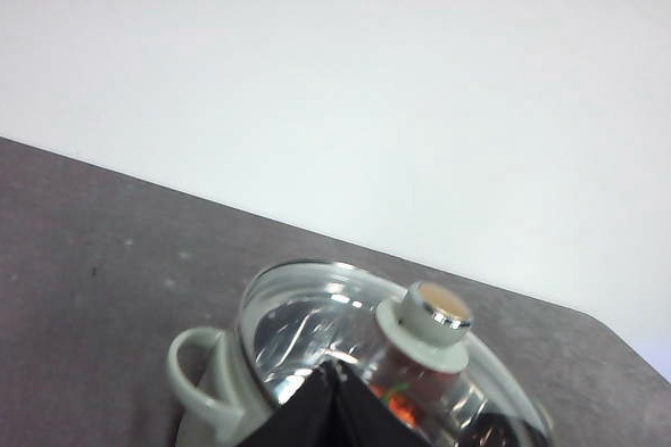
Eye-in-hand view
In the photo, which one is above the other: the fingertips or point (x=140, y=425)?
the fingertips
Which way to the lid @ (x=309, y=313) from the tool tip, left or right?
left
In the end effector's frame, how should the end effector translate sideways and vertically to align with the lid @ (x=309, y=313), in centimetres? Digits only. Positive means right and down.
-1.9, 10.4
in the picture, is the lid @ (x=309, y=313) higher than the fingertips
yes
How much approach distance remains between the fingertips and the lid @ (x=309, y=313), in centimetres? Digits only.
26.4
